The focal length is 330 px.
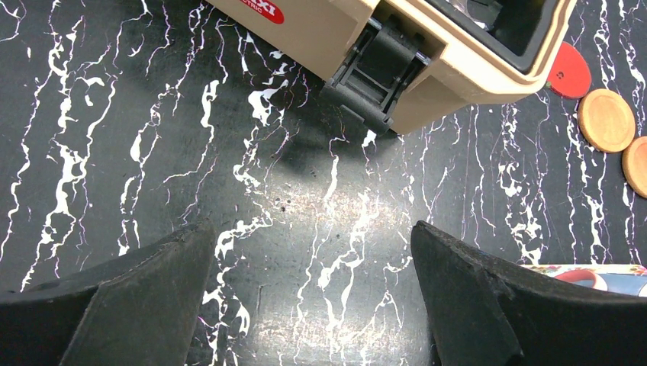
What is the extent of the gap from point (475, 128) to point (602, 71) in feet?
0.784

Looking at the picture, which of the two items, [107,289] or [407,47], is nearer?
[107,289]

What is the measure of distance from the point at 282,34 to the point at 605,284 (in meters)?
0.385

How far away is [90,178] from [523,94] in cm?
36.3

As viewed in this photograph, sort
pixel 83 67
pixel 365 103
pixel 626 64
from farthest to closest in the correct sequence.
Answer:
pixel 626 64
pixel 83 67
pixel 365 103

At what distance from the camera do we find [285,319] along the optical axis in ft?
1.066

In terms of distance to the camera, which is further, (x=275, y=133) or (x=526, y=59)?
(x=275, y=133)

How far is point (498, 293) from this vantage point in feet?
0.260

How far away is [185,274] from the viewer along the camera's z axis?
0.115 meters

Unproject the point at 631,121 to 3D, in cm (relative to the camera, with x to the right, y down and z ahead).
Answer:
(43.6, -9.0, 45.3)

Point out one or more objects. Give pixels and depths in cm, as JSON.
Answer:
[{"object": "red coaster", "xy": [568, 70], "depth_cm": 44.9}]

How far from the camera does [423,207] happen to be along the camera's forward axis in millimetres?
374

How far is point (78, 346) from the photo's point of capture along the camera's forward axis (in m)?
0.063

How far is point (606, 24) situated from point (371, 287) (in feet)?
1.717

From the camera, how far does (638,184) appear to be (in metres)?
0.440

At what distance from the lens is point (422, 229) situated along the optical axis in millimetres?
134

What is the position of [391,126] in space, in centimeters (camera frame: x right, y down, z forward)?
(8.1, -6.5, 36.2)

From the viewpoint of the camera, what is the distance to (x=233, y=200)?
0.331 meters
